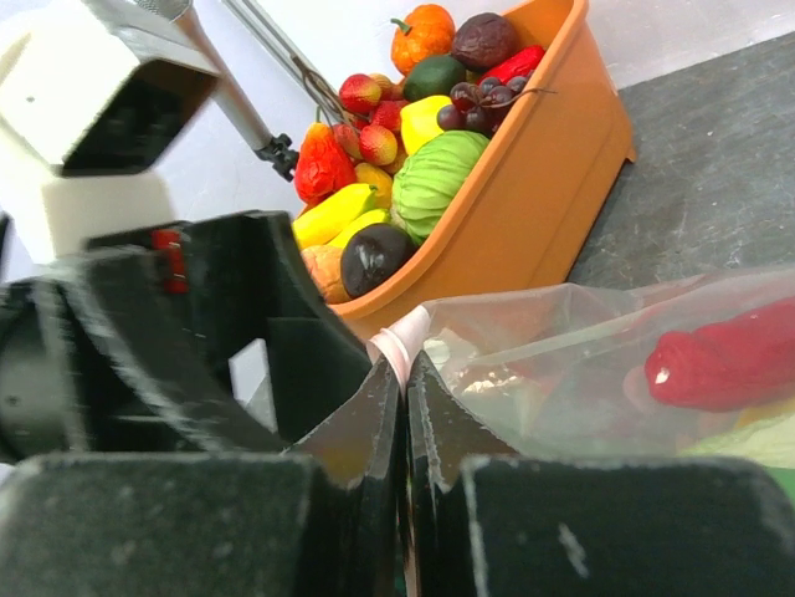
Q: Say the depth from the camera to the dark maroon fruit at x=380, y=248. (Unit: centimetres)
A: Around 38.0 centimetres.
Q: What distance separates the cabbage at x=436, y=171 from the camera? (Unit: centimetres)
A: I'd estimate 39.0 centimetres.
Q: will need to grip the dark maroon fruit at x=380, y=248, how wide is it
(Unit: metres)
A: I'd put it at 0.056 metres.
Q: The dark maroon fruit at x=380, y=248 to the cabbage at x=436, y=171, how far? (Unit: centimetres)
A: Around 7.0 centimetres, point to point.
